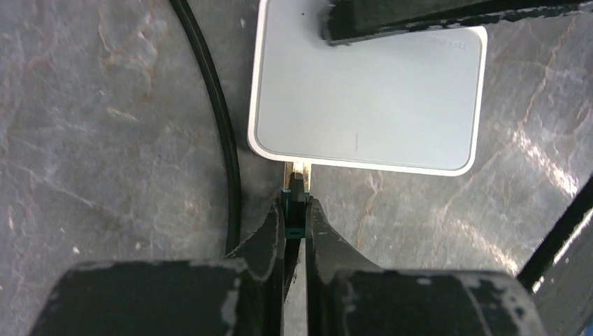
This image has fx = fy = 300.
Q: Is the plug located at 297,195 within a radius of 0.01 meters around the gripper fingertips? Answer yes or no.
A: no
